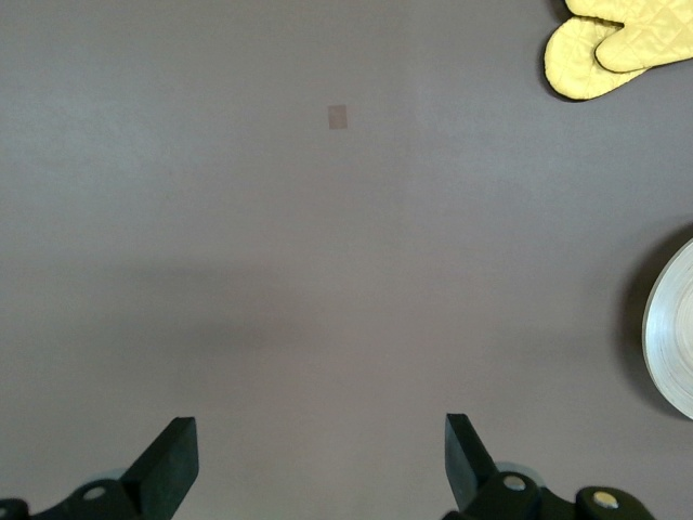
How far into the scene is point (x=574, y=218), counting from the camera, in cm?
56 centimetres

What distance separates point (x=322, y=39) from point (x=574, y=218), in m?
0.40 metres

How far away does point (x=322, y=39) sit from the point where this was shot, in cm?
53 centimetres

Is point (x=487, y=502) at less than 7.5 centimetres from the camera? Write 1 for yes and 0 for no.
0

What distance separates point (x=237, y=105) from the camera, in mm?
541 millimetres

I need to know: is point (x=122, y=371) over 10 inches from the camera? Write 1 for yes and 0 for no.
1

